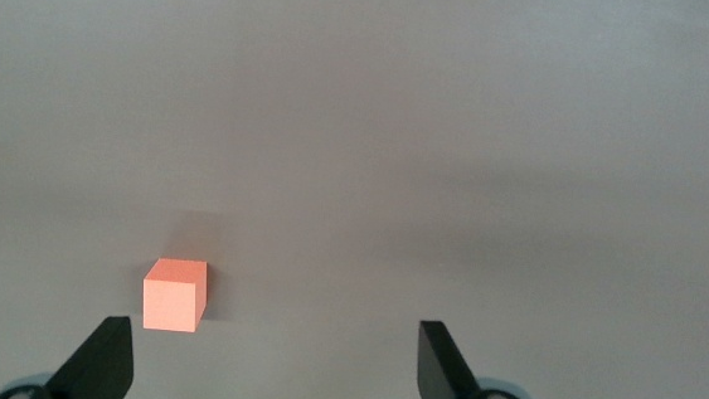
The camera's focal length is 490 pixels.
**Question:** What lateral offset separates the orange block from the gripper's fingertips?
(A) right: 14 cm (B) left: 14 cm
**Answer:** B

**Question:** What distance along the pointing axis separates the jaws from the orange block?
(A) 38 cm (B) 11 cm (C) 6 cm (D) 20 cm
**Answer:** A

